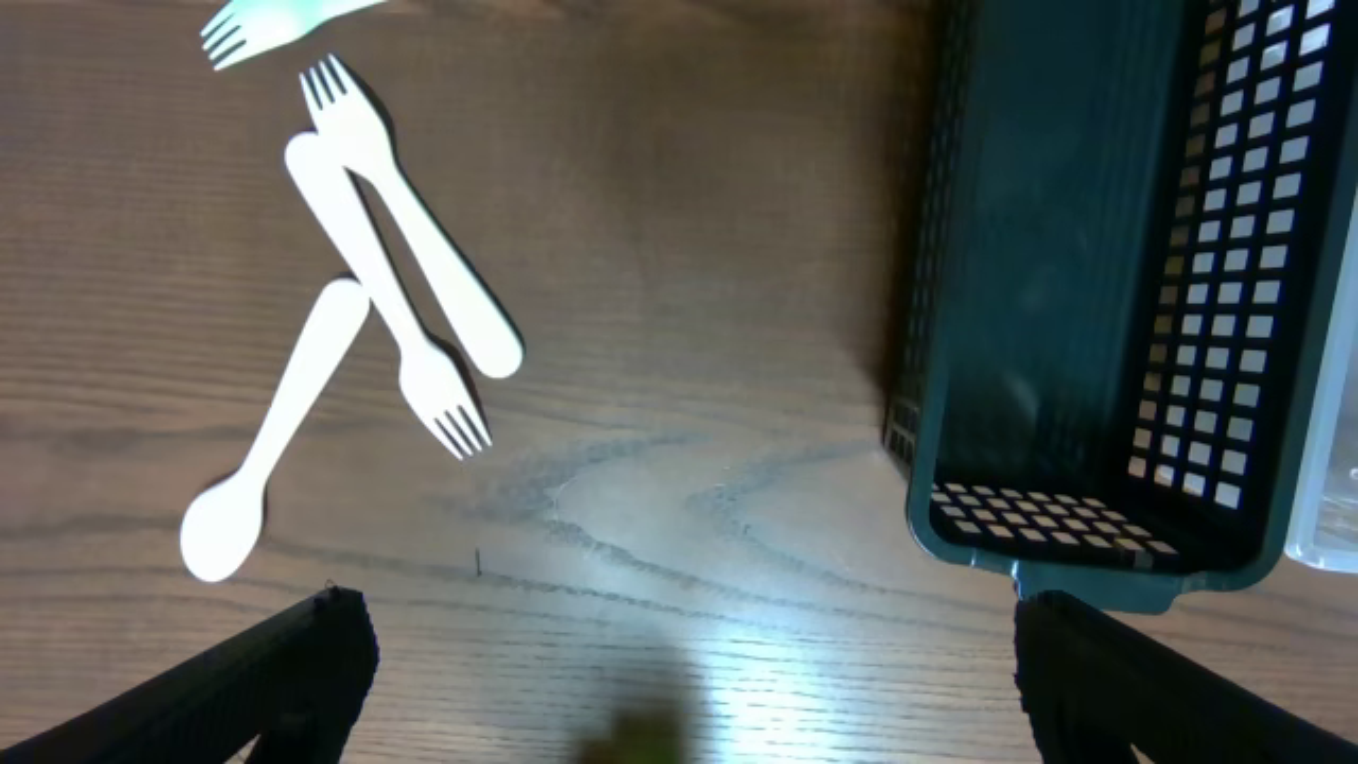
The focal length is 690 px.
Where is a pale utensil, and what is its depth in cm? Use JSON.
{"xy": [223, 518], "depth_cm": 32.2}
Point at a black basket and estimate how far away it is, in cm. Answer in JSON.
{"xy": [1142, 158], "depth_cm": 30.1}
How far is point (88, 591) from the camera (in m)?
0.327
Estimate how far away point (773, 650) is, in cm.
32.7
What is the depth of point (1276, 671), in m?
0.325
